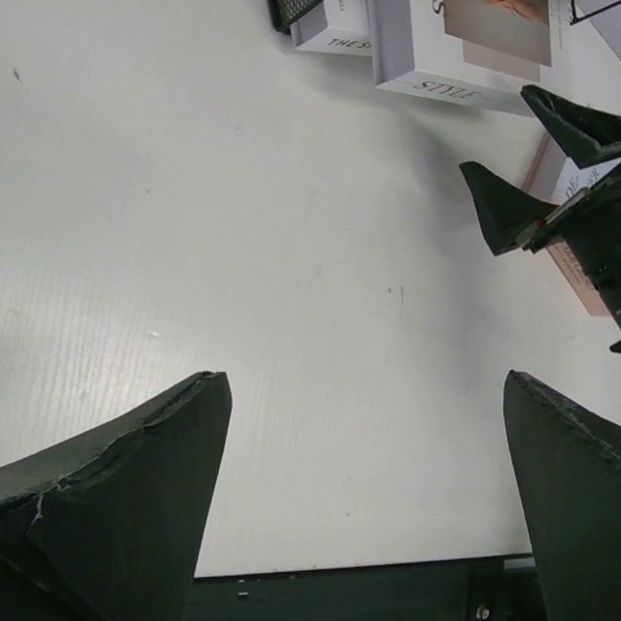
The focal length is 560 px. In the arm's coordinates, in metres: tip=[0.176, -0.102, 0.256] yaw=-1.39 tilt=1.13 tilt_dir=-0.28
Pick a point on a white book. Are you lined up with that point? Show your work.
White book: at (329, 31)
Spot straight below the gripper: (78, 373)
Offset right in the image ≈ 0.136 m
Offset up in the image ≈ 0.238 m
Image right, in the arm's axes = (cos(yaw), sin(yaw)) = (cos(-1.39), sin(-1.39)) = (0.180, -0.984)
Image up, in the arm's axes = (-sin(yaw), cos(yaw)) = (0.984, 0.180)
Move = offset right * image right + offset up * image up = 0.136 * (0.180, -0.984) + 0.238 * (0.984, 0.180) = (0.259, -0.091) m
Target = tip + move = (0.176, -0.102) + (0.259, -0.091) = (0.435, -0.193) m
Length of the move = sqrt(0.259^2 + (-0.091)^2) = 0.275 m
Lined up (within 0.02 m)? 0.275 >= 0.02, so no
